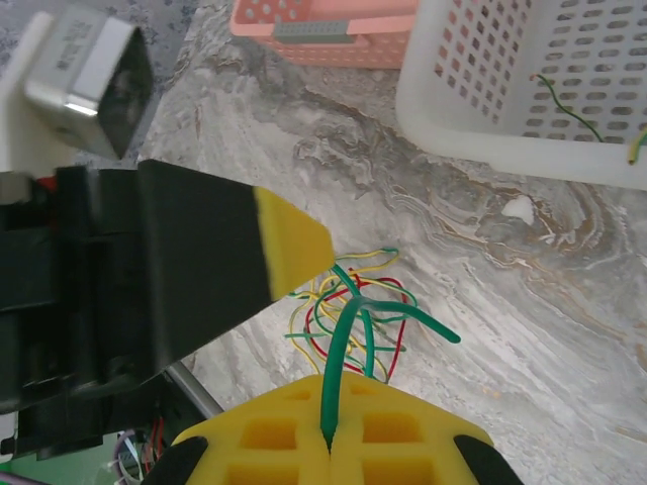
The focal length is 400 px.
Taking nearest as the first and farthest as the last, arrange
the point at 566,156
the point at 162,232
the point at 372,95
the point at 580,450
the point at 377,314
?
the point at 162,232 → the point at 566,156 → the point at 580,450 → the point at 377,314 → the point at 372,95

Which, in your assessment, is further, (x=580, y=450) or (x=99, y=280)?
(x=580, y=450)

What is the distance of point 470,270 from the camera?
286mm

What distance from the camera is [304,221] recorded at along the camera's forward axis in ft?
0.432

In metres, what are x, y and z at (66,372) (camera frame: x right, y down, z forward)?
(-0.068, 0.034, 0.102)

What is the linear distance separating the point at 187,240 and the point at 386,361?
24.1 cm

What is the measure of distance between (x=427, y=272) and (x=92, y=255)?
24.4 cm

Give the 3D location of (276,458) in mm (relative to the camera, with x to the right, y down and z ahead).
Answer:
(-7, 32, 59)

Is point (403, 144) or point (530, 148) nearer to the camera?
point (530, 148)

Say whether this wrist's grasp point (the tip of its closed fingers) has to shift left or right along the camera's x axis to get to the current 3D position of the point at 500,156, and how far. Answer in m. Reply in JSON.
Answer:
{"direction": "right", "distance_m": 0.081}

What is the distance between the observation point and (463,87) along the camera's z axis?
0.245 m

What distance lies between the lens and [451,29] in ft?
0.747

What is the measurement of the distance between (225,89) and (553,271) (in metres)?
0.417

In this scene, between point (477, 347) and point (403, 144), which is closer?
point (477, 347)

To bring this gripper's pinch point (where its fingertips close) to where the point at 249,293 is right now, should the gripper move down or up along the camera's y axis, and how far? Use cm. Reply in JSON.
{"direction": "up", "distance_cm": 2.1}

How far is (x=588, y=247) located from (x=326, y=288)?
19.5cm

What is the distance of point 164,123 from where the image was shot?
56.1cm

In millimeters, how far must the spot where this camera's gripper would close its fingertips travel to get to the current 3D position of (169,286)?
49

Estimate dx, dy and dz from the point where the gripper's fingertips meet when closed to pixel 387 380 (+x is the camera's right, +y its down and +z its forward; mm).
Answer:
(48, 72, 213)

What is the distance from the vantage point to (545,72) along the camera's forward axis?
0.272m

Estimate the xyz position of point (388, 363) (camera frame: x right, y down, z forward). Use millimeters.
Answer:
(50, 95, 311)

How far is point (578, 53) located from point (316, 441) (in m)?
0.308

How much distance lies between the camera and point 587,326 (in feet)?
0.788

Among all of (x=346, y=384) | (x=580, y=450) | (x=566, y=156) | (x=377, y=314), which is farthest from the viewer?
(x=377, y=314)

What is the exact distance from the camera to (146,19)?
0.585 m

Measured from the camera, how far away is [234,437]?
0.065 meters

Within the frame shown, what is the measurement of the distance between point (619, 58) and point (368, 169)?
0.615ft
